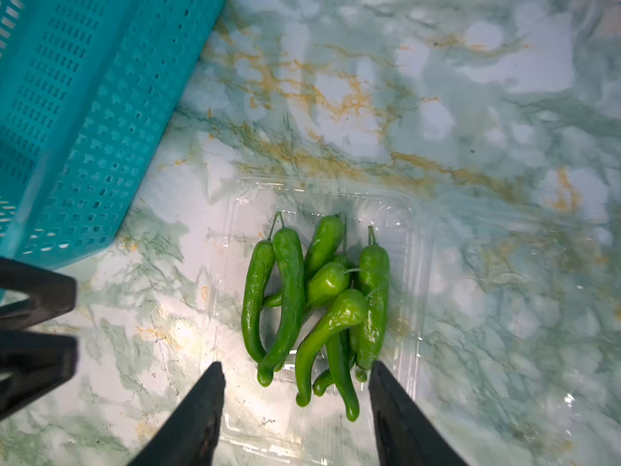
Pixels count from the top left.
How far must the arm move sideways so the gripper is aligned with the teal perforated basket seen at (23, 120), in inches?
My estimate is 11.7 inches left.
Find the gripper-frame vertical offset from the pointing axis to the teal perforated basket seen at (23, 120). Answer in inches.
Move 2.3 inches up.
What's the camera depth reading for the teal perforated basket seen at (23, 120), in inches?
I'd estimate 11.3 inches.
